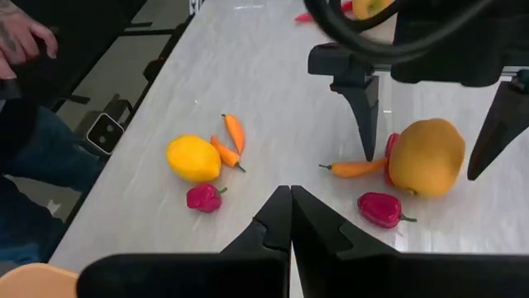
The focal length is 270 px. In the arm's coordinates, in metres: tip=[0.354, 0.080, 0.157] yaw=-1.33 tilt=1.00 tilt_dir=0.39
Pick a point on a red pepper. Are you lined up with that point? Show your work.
Red pepper: pixel (378, 205)
Spot straight below the gripper: (318, 275)
Offset right in the image ≈ 0.060 m
Offset up in the image ≈ 0.050 m
Image right, in the arm's axes = (cos(yaw), sin(yaw)) = (cos(-1.33), sin(-1.33)) = (0.238, -0.971)
Image up, in the arm's axes = (-sin(yaw), cos(yaw)) = (0.971, 0.238)
Move = offset right × image right + offset up × image up = 0.060 × (0.238, -0.971) + 0.050 × (0.971, 0.238) = (0.063, -0.046) m
Goal = tip + move = (0.354, 0.080) + (0.063, -0.046) = (0.417, 0.034) m
Distance to move = √(0.063² + (-0.046)²) = 0.078 m
Lined up (within 0.02 m)? 0.078 ≥ 0.02, so no
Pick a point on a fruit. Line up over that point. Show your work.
Fruit: pixel (192, 154)
Spot straight below the gripper: (318, 275)
Offset right in the image ≈ -0.113 m
Offset up in the image ≈ 0.109 m
Image right, in the arm's axes = (cos(yaw), sin(yaw)) = (cos(-1.33), sin(-1.33)) = (0.238, -0.971)
Image up, in the arm's axes = (-sin(yaw), cos(yaw)) = (0.971, 0.238)
Move = offset right × image right + offset up × image up = -0.113 × (0.238, -0.971) + 0.109 × (0.971, 0.238) = (0.079, 0.136) m
Goal = tip + move = (0.354, 0.080) + (0.079, 0.136) = (0.433, 0.216) m
Distance to move = √(0.079² + 0.136²) = 0.157 m
Lined up to begin with (within 0.02 m)? 0.157 ≥ 0.02, so no
